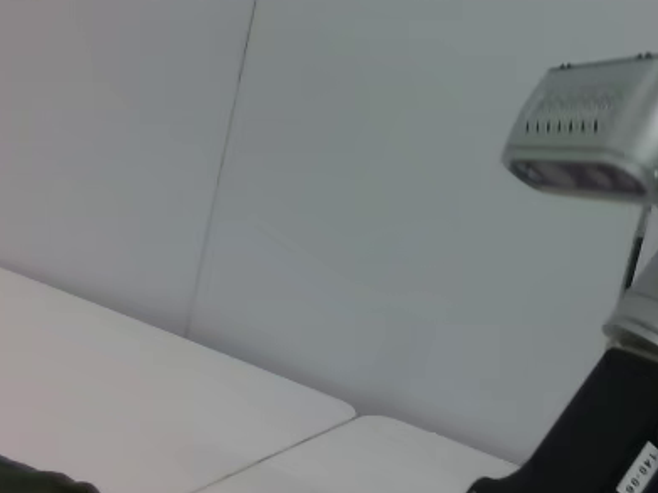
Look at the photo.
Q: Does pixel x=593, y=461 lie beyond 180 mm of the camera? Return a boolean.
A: true
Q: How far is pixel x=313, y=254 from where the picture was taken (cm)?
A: 90
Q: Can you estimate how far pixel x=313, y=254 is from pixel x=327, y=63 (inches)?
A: 7
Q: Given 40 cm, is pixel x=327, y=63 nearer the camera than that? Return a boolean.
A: false
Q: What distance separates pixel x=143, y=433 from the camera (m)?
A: 0.72
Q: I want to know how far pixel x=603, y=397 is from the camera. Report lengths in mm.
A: 419
